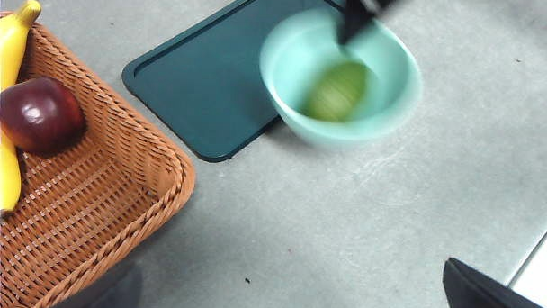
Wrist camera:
| move to the banana @ (x=14, y=26) in tool frame | left: 255 mm, up: 66 mm, forward: 289 mm |
| lateral correction for the apple @ (x=42, y=122) | left: 211 mm |
| the wicker basket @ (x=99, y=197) offset from the gripper tips along pointing direction | 230 mm |
| move to the bowl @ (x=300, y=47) in tool frame | right: 5 mm, up: 49 mm, forward: 276 mm |
